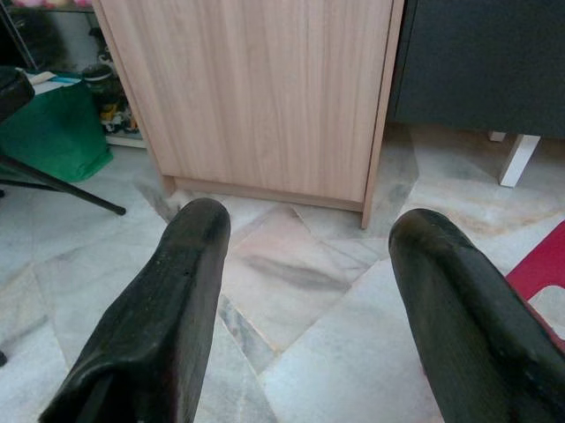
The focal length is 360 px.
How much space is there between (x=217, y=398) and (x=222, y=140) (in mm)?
543

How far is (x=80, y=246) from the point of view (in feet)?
2.981

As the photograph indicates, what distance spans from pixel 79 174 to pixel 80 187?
1.57 inches

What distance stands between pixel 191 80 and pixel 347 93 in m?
0.328

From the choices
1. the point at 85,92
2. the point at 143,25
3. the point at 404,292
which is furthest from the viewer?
the point at 85,92

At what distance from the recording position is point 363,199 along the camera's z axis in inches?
33.47

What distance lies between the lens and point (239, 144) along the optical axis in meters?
0.832

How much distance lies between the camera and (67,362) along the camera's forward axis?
2.264 feet

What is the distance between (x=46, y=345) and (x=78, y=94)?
71.5cm

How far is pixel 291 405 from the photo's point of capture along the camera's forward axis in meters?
0.615

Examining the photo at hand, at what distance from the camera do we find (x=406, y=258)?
0.097m

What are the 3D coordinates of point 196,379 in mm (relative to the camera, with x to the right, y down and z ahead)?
(-18, 35, 72)

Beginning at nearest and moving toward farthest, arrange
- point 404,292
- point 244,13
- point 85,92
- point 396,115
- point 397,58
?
point 404,292
point 244,13
point 397,58
point 396,115
point 85,92

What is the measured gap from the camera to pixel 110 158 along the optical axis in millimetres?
1187

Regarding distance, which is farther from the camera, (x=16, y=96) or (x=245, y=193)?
(x=245, y=193)

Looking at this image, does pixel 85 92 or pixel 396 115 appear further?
pixel 85 92

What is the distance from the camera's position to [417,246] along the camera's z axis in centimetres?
8.9

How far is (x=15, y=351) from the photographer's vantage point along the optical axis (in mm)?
717

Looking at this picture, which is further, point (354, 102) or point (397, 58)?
point (397, 58)

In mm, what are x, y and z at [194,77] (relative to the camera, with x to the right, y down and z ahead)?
(-189, -278, 740)

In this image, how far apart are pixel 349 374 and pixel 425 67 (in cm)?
65.2

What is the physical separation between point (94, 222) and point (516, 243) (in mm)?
1097

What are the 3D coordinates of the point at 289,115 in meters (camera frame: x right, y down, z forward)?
(0.008, -0.197, 0.746)
